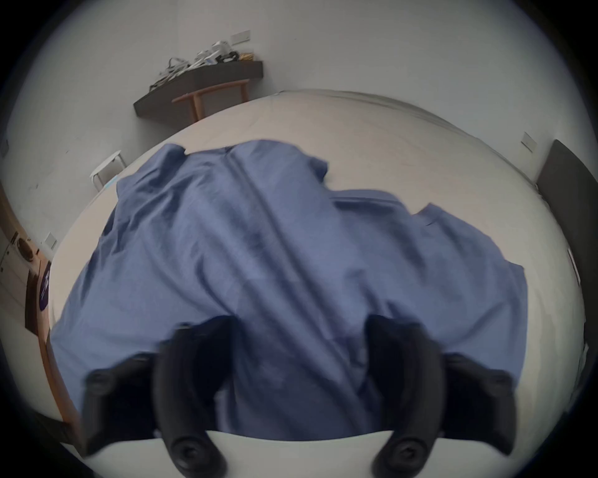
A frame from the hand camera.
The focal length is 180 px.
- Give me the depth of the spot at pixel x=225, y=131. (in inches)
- About 13.0 inches.
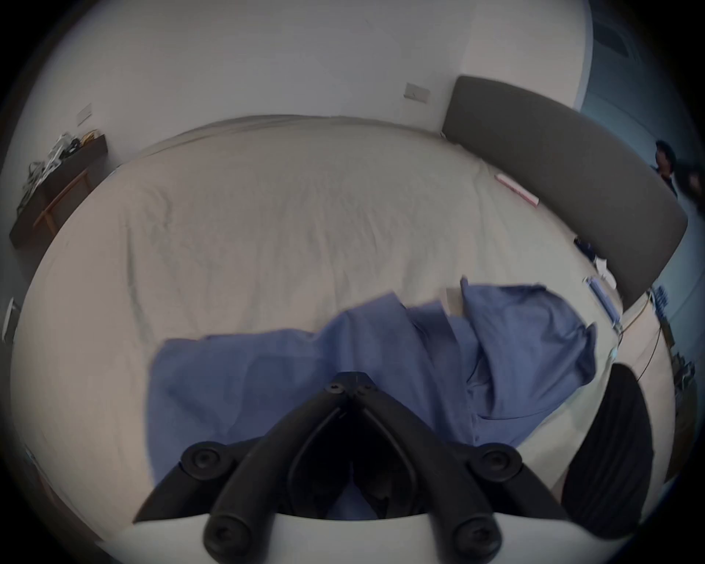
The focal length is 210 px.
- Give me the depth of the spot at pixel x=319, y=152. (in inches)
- About 17.9 inches.
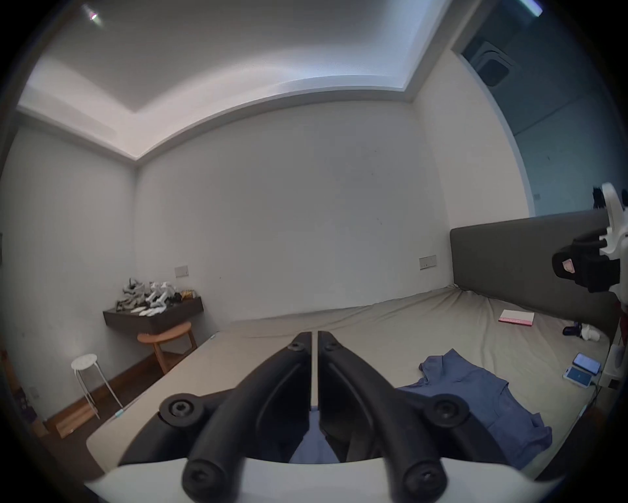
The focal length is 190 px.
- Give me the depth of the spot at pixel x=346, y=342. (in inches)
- About 35.1 inches.
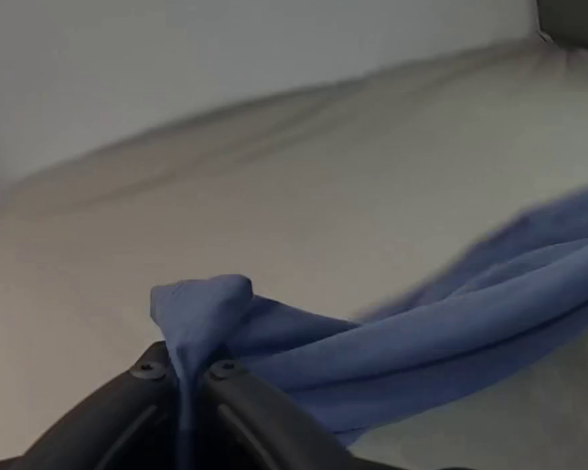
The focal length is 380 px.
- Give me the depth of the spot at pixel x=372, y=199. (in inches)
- About 23.6 inches.
